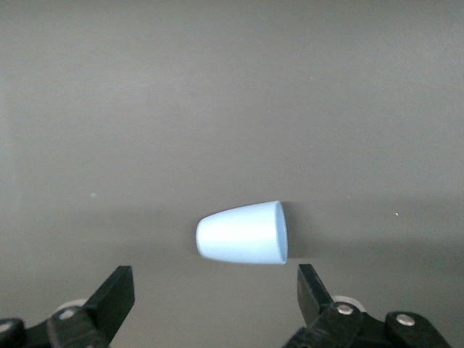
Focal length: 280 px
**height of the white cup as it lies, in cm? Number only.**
7.7

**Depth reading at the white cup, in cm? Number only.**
32.6

